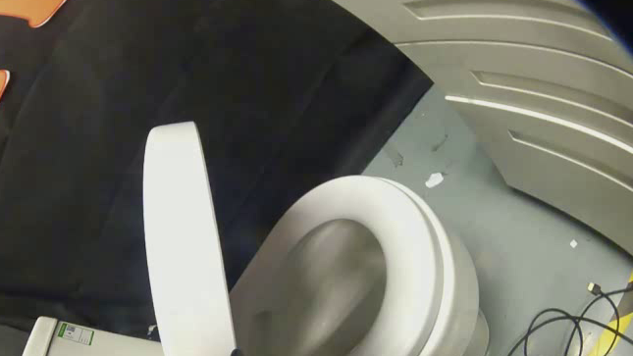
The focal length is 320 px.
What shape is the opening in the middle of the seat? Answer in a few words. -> A rounded oval
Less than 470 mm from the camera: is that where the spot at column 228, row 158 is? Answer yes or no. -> No
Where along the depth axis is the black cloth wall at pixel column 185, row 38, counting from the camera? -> 877 mm
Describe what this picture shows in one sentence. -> A white toilet with its lid raised stands on a grey floor in front of black cloth, with a grey panelled surface and a dark cable to the right.
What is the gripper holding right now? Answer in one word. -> Nothing
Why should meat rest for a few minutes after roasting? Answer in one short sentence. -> Resting helps the meat keep more of its juices when it is cut.
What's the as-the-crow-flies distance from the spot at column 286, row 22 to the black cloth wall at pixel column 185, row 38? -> 332 mm
